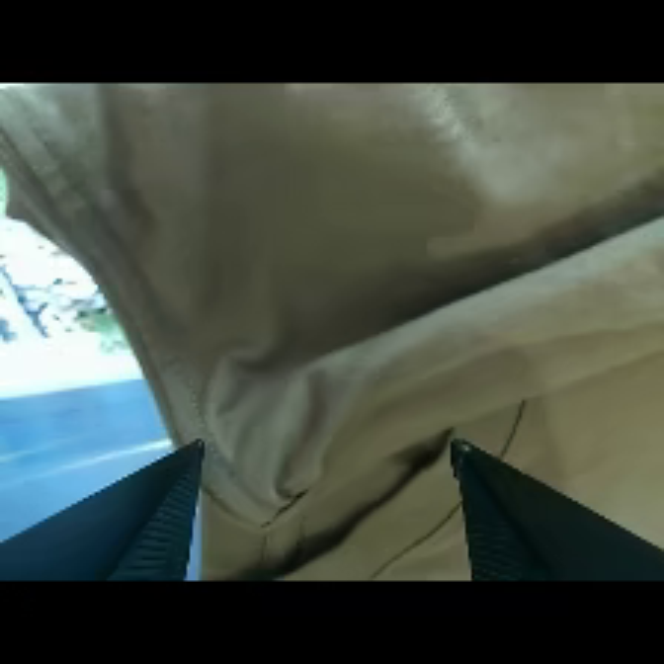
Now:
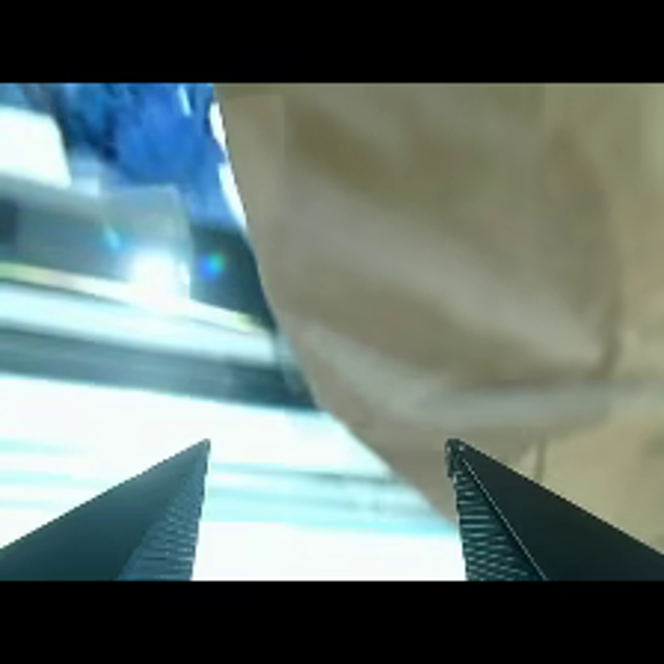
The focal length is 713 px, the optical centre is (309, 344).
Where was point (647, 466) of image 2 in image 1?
out of view
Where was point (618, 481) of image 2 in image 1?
out of view
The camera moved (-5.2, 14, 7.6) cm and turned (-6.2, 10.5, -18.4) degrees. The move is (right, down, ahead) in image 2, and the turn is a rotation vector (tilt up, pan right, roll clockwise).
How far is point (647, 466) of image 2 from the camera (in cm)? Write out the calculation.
Match in image 1: out of view, so can't triangulate
Depth ≈ 29.2 cm
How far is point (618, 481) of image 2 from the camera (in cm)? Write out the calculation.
Match in image 1: out of view, so can't triangulate
Depth ≈ 29.4 cm
